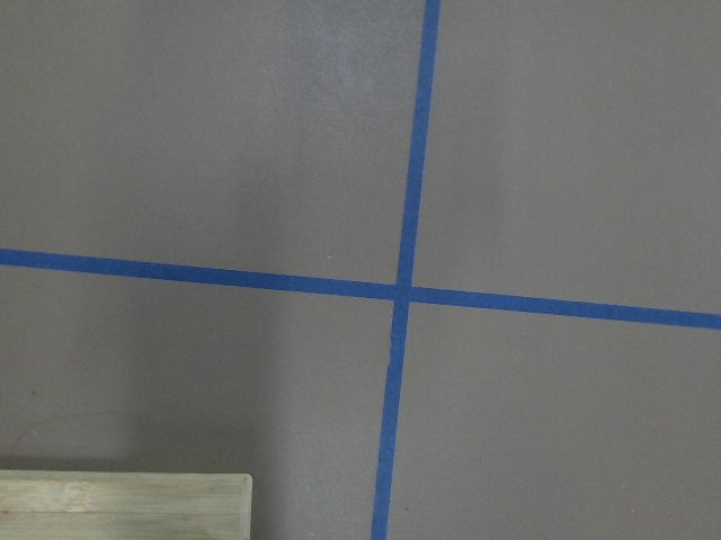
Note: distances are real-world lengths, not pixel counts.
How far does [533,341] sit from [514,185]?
105 millimetres

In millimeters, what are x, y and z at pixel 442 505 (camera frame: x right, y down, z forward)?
(53, 154, 337)

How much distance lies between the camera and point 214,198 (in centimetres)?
33.2

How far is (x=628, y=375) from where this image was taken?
34.9 cm

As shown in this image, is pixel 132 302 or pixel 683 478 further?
pixel 683 478

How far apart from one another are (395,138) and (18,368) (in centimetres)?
27.8

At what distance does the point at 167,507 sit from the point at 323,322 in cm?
14.2

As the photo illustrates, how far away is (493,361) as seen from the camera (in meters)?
0.34

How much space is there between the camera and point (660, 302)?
35.2cm

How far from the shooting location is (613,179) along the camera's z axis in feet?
1.15

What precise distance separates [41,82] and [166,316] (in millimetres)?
167

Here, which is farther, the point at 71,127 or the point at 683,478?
the point at 683,478

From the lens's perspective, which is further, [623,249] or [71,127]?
[623,249]

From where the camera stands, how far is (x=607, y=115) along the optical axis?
35.2cm

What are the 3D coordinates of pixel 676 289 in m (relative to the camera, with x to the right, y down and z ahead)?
(0.215, 0.015, 0.353)

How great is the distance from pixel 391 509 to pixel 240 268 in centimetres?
18.3

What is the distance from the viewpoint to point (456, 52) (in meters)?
0.35

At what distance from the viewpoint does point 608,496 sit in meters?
0.34

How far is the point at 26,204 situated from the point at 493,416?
327 millimetres

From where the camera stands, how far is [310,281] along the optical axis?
13.17 inches

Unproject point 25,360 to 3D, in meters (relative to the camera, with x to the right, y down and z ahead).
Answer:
(-0.207, 0.057, 0.320)
